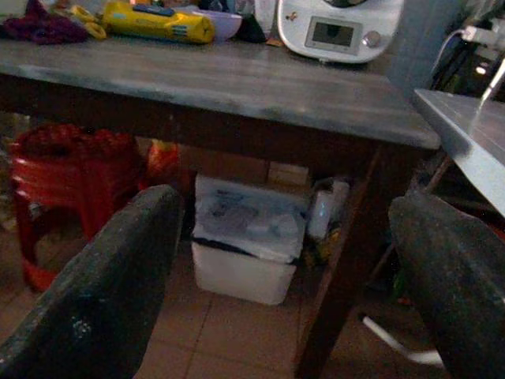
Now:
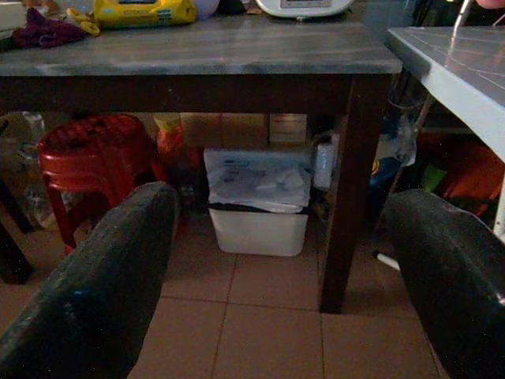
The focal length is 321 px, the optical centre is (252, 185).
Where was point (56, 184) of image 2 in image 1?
[24, 191]
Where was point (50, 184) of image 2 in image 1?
[18, 191]
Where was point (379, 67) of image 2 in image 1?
[412, 137]
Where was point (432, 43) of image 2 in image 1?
[467, 117]
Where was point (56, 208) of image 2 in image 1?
[20, 216]
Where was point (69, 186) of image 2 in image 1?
[38, 197]
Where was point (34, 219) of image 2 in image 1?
out of view
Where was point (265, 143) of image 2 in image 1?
[263, 178]
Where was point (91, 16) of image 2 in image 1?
[100, 17]
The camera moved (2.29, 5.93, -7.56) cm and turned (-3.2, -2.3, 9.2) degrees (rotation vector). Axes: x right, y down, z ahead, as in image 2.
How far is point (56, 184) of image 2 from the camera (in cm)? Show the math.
In image 1: (24, 191)
Lens distortion: small
With the camera's turn undone = (24, 191) rotated by (3.2, 2.3, -9.2) degrees = (46, 208)
Shift in y = 208 - 184 = 24 px
Pixels from centre = 208 - 185 = 23 px
Depth = (focal length * move down - pixels from centre * move ahead) / shift = (321 * 5.93 - 23 * (-7.56)) / 24 = (1903.53 - (-173.88)) / 24 = 2077.41 / 24 = 86.6 cm
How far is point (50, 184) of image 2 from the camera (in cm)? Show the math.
In image 1: (18, 191)
Lens distortion: small
With the camera's turn undone = (18, 191) rotated by (3.2, 2.3, -9.2) degrees = (40, 208)
Shift in y = 208 - 184 = 24 px
Pixels from centre = 208 - 185 = 23 px
Depth = (focal length * move down - pixels from centre * move ahead) / shift = (321 * 5.93 - 23 * (-7.56)) / 24 = (1903.53 - (-173.88)) / 24 = 2077.41 / 24 = 86.6 cm
